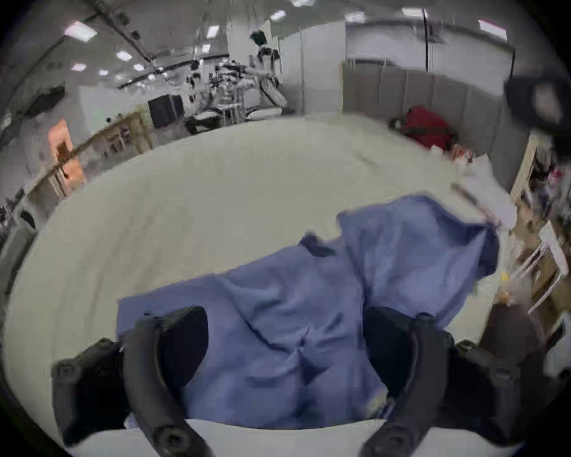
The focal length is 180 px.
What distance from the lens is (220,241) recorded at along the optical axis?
0.608 feet

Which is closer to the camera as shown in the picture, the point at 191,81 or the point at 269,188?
the point at 269,188

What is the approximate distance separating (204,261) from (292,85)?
3.712 metres

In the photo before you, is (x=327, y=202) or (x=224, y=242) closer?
(x=224, y=242)

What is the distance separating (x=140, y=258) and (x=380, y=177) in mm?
398

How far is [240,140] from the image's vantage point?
1.538ft

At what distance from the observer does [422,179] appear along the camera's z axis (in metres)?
0.311

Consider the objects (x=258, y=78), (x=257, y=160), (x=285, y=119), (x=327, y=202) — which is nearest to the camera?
(x=327, y=202)

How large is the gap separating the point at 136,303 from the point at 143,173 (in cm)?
40.1

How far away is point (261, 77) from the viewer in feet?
5.842

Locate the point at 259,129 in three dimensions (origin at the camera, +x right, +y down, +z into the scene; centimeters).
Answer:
(-9.2, -35.6, 57.4)

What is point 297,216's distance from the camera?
217 mm

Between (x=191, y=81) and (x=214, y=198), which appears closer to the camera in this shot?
(x=214, y=198)

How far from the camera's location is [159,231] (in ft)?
0.642

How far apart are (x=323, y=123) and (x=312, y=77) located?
261.8 cm

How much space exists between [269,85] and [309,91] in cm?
93.0

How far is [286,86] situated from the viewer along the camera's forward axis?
2808mm

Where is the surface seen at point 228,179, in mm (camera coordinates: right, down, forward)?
(-98, -84, 289)

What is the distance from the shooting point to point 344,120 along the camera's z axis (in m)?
0.716

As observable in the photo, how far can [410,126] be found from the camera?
1.767 feet

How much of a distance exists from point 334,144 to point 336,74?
2527mm

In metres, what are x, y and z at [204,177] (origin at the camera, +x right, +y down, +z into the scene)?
(-0.151, -0.095, 0.302)

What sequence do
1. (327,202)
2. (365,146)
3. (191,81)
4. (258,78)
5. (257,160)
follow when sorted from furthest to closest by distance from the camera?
(191,81), (258,78), (365,146), (257,160), (327,202)
